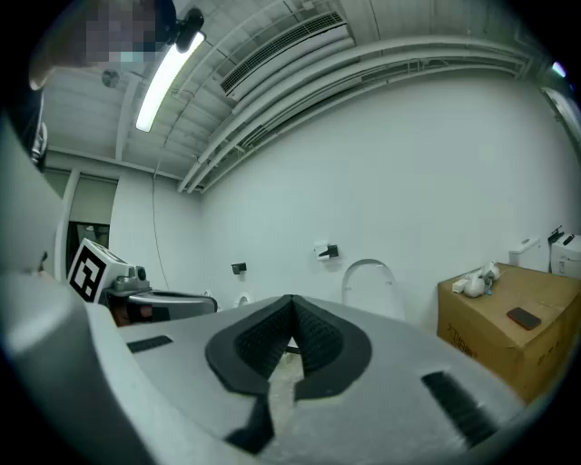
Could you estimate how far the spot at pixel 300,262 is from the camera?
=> 4.2 feet
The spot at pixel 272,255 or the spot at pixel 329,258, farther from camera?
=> The spot at pixel 272,255
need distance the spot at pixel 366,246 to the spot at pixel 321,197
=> 1.9 feet
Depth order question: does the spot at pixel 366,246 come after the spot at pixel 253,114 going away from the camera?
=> No
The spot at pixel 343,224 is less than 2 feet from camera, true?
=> No
